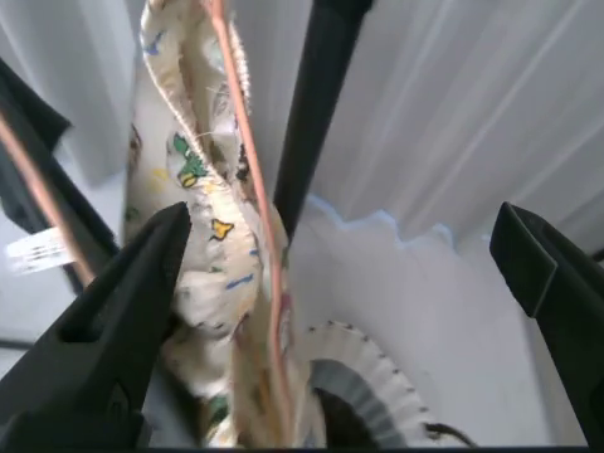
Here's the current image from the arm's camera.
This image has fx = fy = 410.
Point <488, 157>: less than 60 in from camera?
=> yes
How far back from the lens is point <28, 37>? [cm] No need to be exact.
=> That's 86 cm.
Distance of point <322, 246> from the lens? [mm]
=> Looks like 1302 mm.
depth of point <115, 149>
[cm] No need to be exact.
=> About 121 cm.
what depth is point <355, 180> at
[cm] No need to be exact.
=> Point <355, 180> sits about 117 cm away.
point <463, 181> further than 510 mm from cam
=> yes
